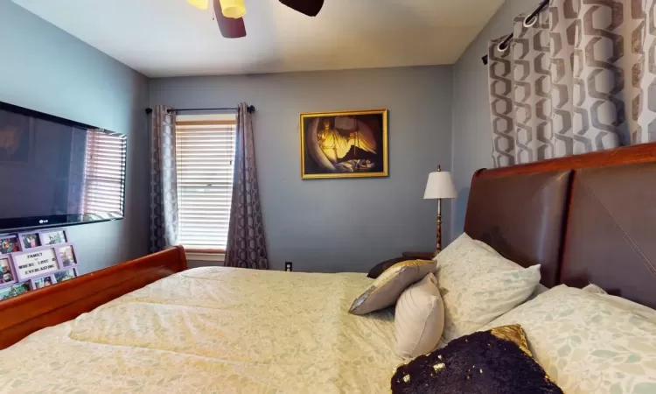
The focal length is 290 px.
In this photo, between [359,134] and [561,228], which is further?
[359,134]

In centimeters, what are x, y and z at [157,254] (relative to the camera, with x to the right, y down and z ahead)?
(-118, 40, 203)

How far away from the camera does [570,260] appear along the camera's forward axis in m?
1.01

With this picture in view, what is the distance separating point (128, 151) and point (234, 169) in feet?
3.52

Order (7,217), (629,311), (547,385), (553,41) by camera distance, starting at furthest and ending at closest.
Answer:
(7,217) > (553,41) > (629,311) > (547,385)

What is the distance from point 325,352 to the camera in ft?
3.45

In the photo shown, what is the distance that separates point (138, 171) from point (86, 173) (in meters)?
0.85

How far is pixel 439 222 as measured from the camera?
2357 mm

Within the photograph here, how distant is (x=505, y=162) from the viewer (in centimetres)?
178

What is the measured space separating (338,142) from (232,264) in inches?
66.3

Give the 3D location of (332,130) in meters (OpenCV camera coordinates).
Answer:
(0.05, -0.68, 3.01)

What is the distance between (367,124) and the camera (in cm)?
298

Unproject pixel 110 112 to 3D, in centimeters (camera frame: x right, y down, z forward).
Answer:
(-203, -79, 275)

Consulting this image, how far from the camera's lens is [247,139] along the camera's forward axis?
303 cm

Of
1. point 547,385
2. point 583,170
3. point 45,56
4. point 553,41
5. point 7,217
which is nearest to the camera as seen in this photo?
point 547,385

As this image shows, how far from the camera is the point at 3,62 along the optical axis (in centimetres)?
189

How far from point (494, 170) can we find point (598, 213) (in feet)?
2.67

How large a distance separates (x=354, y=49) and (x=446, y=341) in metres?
2.38

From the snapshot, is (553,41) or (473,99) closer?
(553,41)

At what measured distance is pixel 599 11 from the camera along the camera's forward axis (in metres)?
1.03

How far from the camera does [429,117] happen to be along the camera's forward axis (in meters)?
2.95

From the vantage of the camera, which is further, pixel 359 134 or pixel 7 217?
pixel 359 134

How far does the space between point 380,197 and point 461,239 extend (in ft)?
4.83
